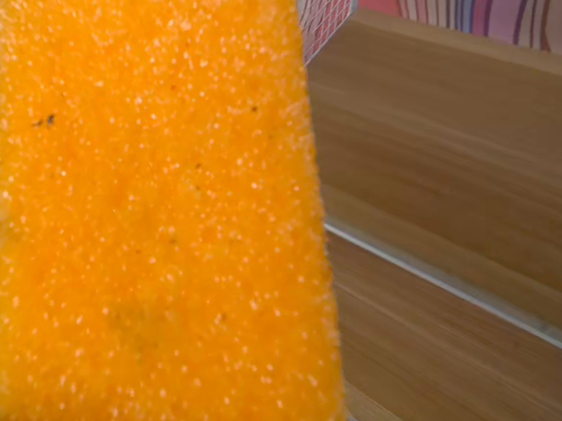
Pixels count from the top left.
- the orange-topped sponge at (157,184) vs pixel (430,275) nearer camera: orange-topped sponge at (157,184)
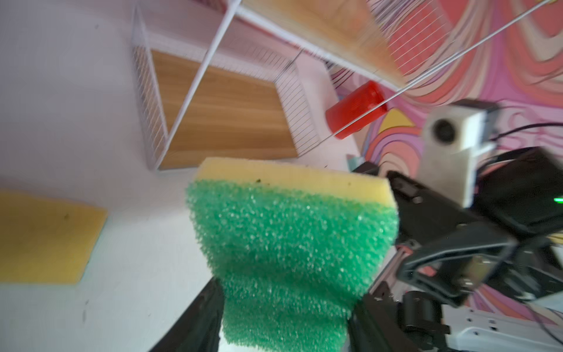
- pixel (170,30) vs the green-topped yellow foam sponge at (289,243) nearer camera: green-topped yellow foam sponge at (289,243)
